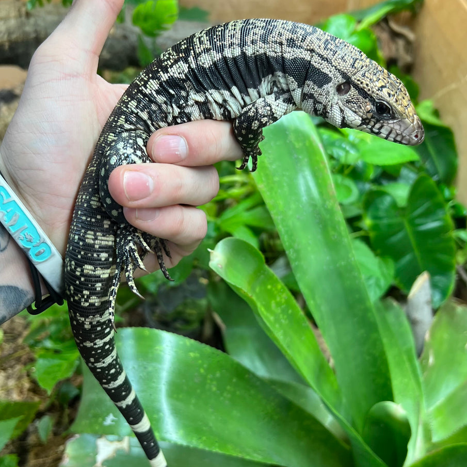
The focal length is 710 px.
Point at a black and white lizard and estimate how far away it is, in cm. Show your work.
Location: (208, 91)
Opposite edges: (77, 341), (311, 27)
Size in pixels = √((311 - 77)² + (341 - 27)²) = 392 px
Real size ≈ 16.6 cm
Distance from the camera = focal length · real size / size in pixels = 710 · 16.6 / 392 = 30.1 cm
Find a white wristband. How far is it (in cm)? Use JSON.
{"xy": [18, 221], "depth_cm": 29.8}
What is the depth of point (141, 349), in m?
0.33
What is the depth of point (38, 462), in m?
0.39
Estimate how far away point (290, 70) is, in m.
0.29
